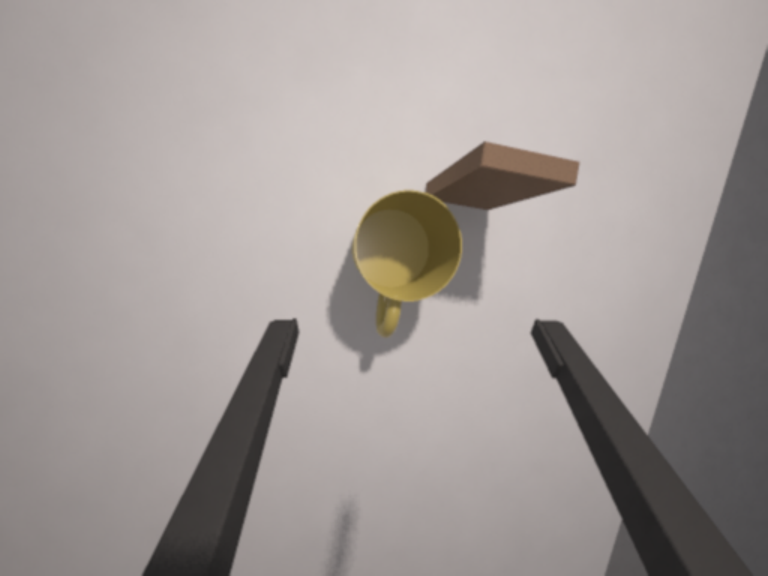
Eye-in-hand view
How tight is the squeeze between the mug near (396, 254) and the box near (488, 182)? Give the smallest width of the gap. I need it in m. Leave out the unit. 0.015
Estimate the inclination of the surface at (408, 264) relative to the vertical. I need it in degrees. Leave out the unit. 90
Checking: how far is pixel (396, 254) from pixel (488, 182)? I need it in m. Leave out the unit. 0.094
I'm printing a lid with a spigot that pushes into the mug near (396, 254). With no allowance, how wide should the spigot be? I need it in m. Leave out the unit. 0.068
